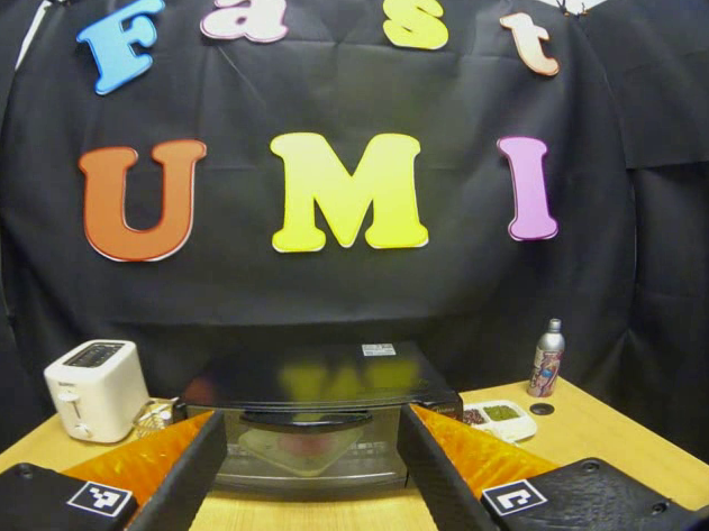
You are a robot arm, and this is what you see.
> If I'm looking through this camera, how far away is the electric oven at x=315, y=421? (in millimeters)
323 millimeters
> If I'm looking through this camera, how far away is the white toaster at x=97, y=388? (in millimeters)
409 millimeters
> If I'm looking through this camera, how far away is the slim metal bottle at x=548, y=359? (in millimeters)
581 millimeters
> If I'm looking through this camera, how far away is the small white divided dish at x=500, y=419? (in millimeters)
535 millimeters
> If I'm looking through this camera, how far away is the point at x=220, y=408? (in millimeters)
321 millimeters
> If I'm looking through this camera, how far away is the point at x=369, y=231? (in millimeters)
741 millimeters
